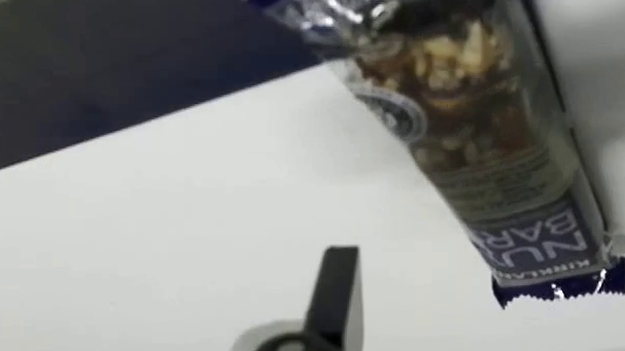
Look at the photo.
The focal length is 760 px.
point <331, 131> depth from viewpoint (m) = 0.184
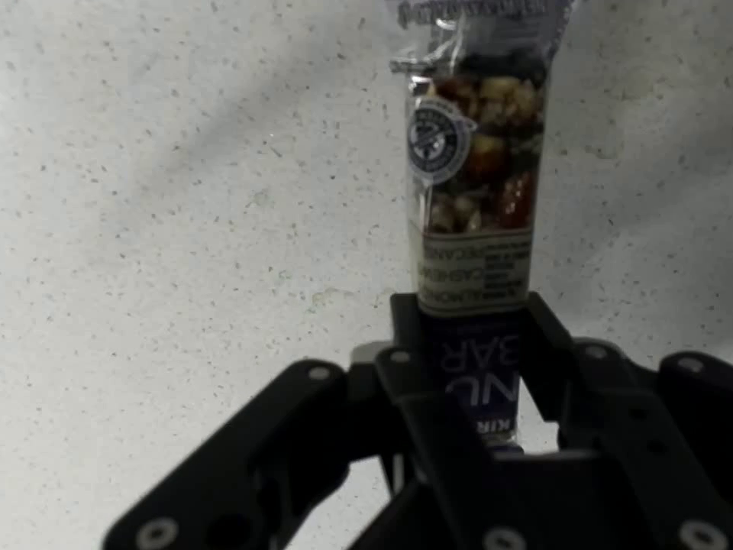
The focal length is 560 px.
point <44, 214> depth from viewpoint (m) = 0.266
